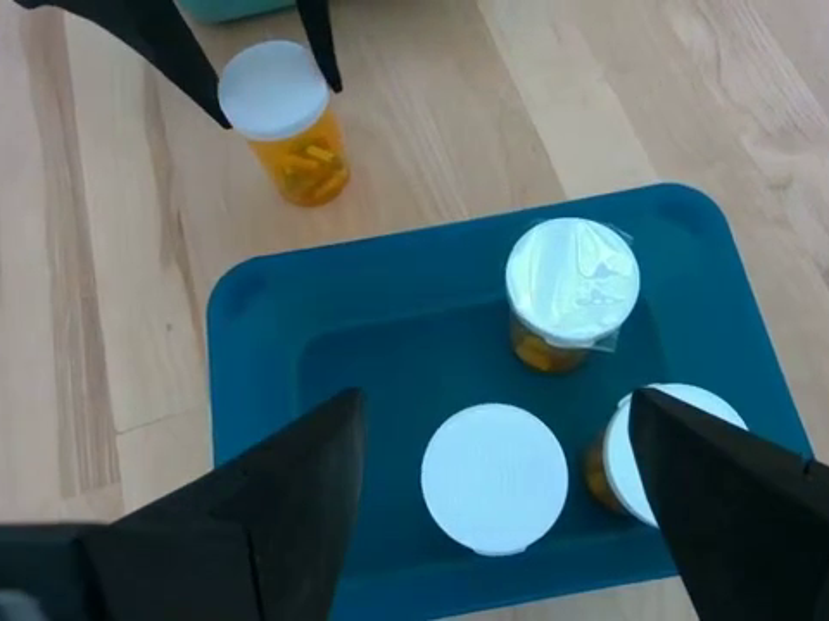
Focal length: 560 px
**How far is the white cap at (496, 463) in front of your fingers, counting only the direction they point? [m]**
Roughly 0.048 metres.

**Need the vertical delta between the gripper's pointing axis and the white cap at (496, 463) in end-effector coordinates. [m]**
0.047 metres down.

